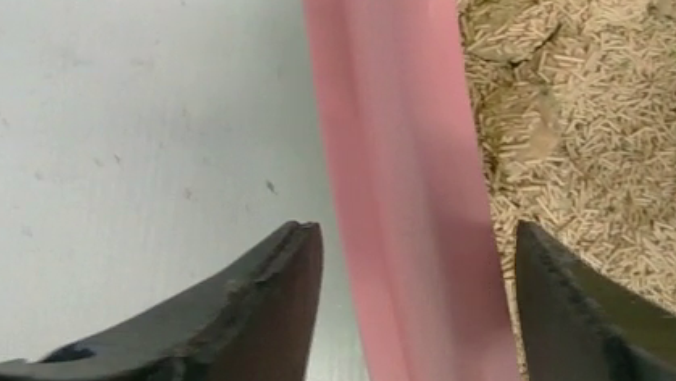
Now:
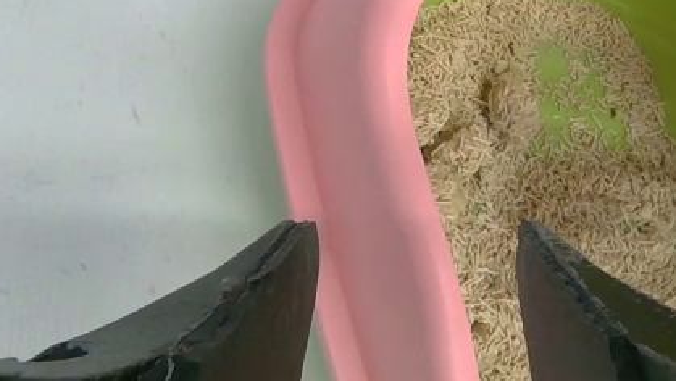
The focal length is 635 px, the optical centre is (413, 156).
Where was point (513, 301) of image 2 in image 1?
[609, 260]
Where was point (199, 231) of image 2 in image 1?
[243, 132]
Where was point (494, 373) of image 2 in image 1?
hidden
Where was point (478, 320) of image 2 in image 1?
hidden
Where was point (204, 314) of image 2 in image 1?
on the gripper
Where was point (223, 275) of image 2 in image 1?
on the gripper
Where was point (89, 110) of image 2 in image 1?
out of view
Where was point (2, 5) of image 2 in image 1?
out of view
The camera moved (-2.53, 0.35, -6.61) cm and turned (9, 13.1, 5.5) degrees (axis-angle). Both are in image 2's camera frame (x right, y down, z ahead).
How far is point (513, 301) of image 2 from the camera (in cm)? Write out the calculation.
Match in image 1: (609, 260)
Lens distortion: small
Without the rotation = (609, 260) rotated by (-9, -13.1, -5.5) degrees = (476, 347)
Shift in y = 347 − 301 = 46 px
Pixels from centre = 347 − 156 = 191 px
Depth = (focal length × move down − pixels from centre × move ahead) / shift = (635 × 0.35 − 191 × (-6.61)) / 46 = (222.25 − (-1262.51)) / 46 = 1484.76 / 46 = 32.3 cm
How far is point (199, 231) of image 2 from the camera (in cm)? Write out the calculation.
Match in image 1: (243, 132)
Lens distortion: small
Without the rotation = (243, 132) rotated by (-9, -13.1, -5.5) degrees = (75, 261)
Shift in x = 75 − 199 = -124 px
Pixels from centre = 75 − 413 = -338 px
Depth = (focal length × move right − pixels from centre × move ahead) / shift = (635 × (-2.53) − (-338) × (-6.61)) / (-124) = (-1606.55 − 2234.18) / (-124) = -3840.73 / (-124) = 31.0 cm
